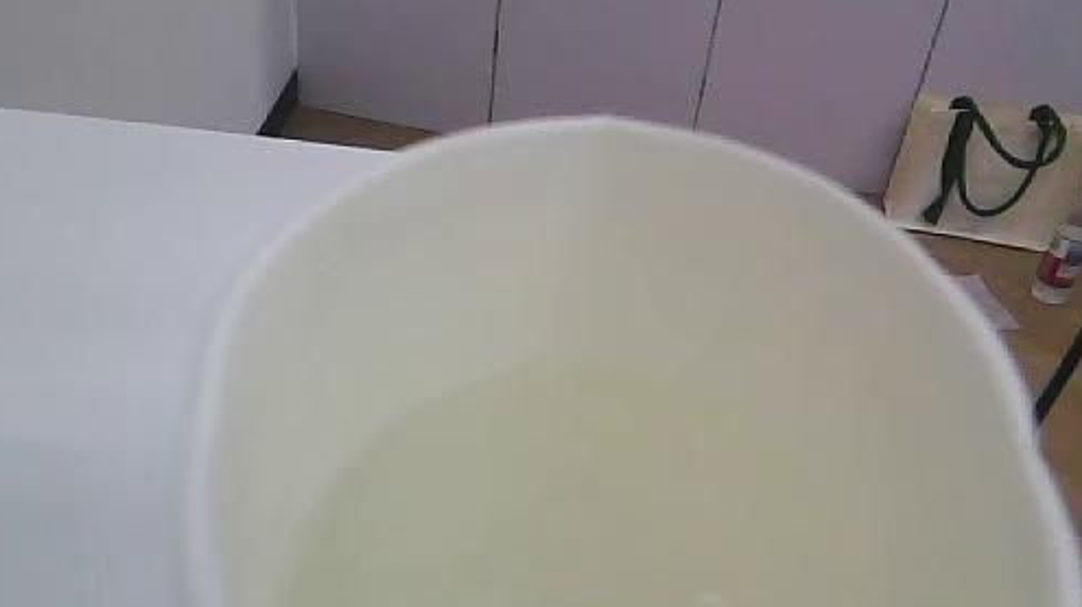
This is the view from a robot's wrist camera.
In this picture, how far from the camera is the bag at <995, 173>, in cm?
213.9 cm
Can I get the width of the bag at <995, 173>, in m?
0.368 m
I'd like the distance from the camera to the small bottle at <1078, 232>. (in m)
2.124 m
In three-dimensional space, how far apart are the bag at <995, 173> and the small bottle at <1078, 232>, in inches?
7.7 in
